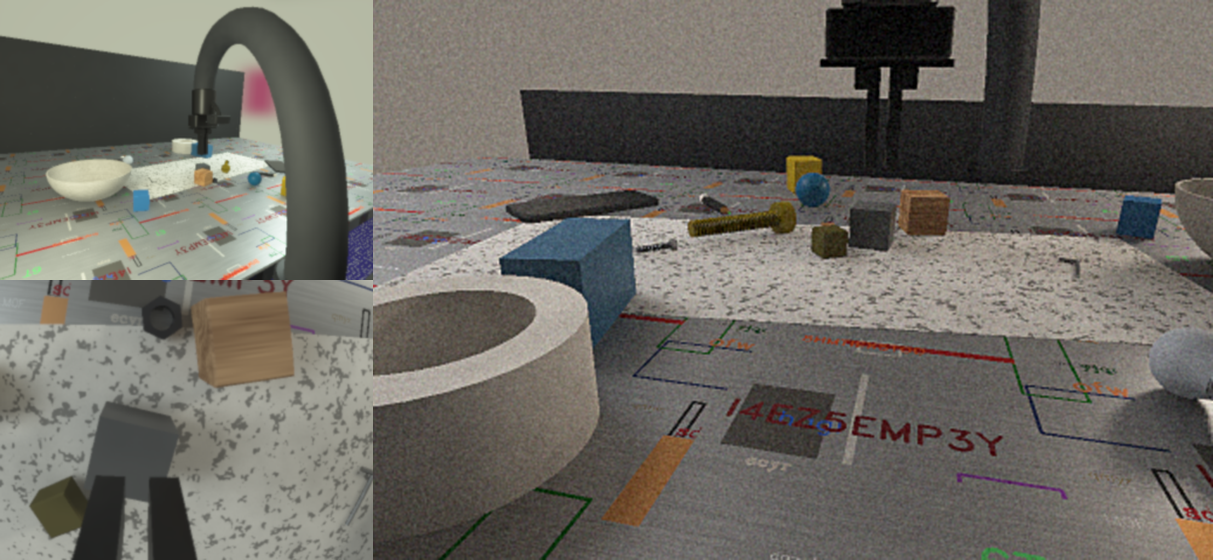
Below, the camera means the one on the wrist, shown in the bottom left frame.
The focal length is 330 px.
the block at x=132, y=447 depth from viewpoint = 14 cm.
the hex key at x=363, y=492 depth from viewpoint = 21 cm.
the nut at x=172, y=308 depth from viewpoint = 15 cm.
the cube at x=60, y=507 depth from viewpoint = 16 cm.
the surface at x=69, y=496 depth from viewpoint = 16 cm.
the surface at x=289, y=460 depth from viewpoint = 19 cm.
